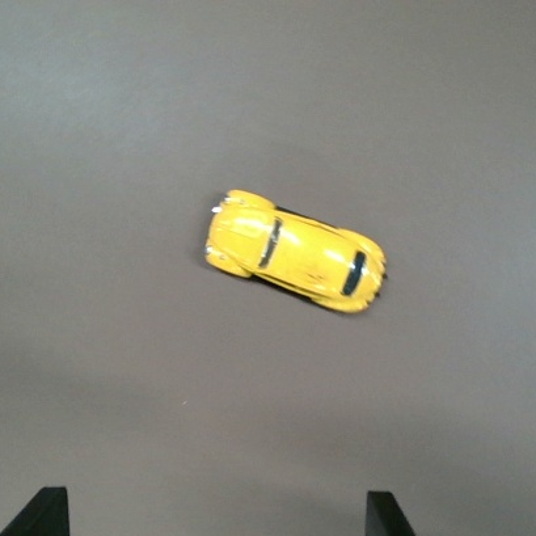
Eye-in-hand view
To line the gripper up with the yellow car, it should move 5.4 centimeters right and 7.4 centimeters up.
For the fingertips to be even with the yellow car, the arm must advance 12.3 centimeters.
